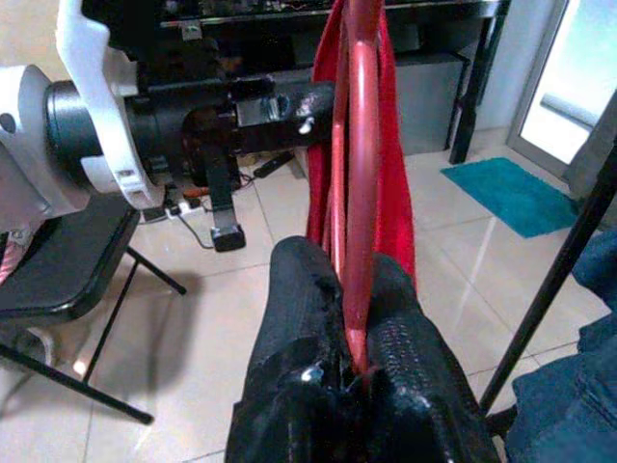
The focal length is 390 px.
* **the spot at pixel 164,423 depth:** 34.7 inches
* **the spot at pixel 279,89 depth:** 6.2 inches
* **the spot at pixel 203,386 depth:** 36.5 inches
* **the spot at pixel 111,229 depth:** 33.3 inches
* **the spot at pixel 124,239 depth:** 33.5 inches
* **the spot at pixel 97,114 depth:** 5.3 inches
